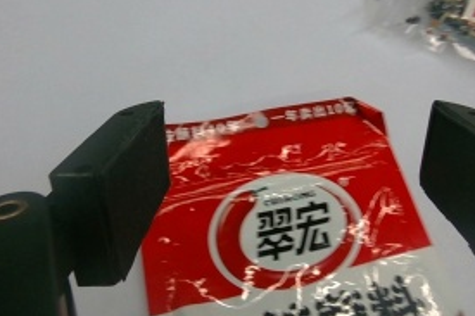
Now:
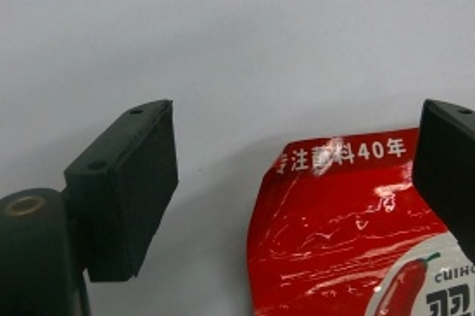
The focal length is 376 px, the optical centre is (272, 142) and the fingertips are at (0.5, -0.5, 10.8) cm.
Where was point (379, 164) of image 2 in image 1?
[226, 134]
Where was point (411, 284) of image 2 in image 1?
[244, 205]
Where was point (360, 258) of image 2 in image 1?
[206, 189]
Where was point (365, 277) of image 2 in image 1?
[209, 200]
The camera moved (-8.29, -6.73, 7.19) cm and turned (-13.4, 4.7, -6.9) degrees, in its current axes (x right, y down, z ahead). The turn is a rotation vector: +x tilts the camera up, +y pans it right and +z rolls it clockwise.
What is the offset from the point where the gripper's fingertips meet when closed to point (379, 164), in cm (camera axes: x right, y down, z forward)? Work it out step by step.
Same point in image 1: (226, 134)
Lens distortion: small
With the camera's turn undone = (226, 134) rotated by (13.4, -4.7, 6.9) degrees = (199, 36)
Shift in x = 199 − 379 = -180 px
Pixels from centre = 199 − 272 = -73 px
Depth = (focal length × move right − pixels from centre × move ahead) ÷ shift = (376 × (-8.29) − (-73) × 7.19) ÷ (-180) = (-3117.04 − (-524.87)) ÷ (-180) = -2592.17 ÷ (-180) = 14.4 cm
Right of the camera = (x − centre x) × depth ÷ focal length = (379 − 272) × 14.4 ÷ 376 = 4.1 cm
Down from the camera = (y − centre y) × depth ÷ focal length = (164 − 142) × 14.4 ÷ 376 = 0.8 cm
Offset = (right, down, depth) − fingertips = (4.1, 0.8, 14.4) − (0.5, -0.5, 10.8) = (3.6, 1.3, 3.6) cm
Between the fingers? no
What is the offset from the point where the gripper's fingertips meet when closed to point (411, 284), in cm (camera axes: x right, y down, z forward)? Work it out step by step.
Same point in image 1: (244, 205)
Lens distortion: small
With the camera's turn undone = (244, 205) rotated by (13.4, -4.7, 6.9) degrees = (211, 111)
Shift in x = 211 − 411 = -200 px
Pixels from centre = 211 − 272 = -61 px
Depth = (focal length × move right − pixels from centre × move ahead) ÷ shift = (376 × (-8.29) − (-61) × 7.19) ÷ (-200) = (-3117.04 − (-438.59)) ÷ (-200) = -2678.45 ÷ (-200) = 13.4 cm
Right of the camera = (x − centre x) × depth ÷ focal length = (411 − 272) × 13.4 ÷ 376 = 5.0 cm
Down from the camera = (y − centre y) × depth ÷ focal length = (284 − 142) × 13.4 ÷ 376 = 5.1 cm
Offset = (right, down, depth) − fingertips = (5.0, 5.1, 13.4) − (0.5, -0.5, 10.8) = (4.5, 5.6, 2.6) cm
Between the fingers? no
